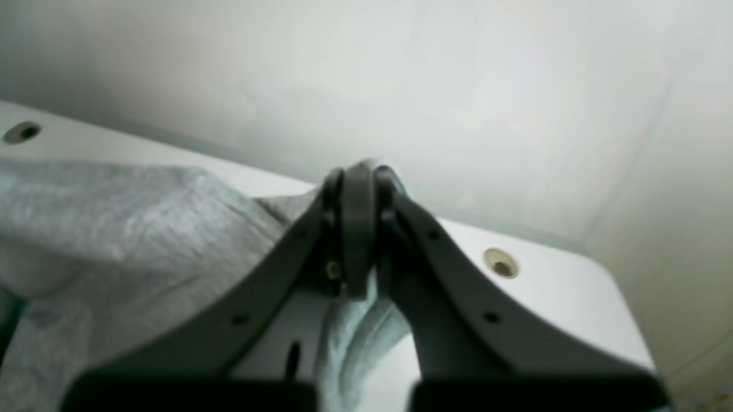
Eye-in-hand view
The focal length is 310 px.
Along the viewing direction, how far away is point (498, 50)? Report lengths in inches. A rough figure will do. 20 inches
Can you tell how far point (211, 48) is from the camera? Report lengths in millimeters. 602 millimeters
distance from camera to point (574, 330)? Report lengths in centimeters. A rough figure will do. 48 centimeters
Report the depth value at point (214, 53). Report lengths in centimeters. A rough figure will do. 61 centimeters
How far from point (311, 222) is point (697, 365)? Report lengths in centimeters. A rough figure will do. 134 centimeters
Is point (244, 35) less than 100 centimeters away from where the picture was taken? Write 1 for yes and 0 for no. 1
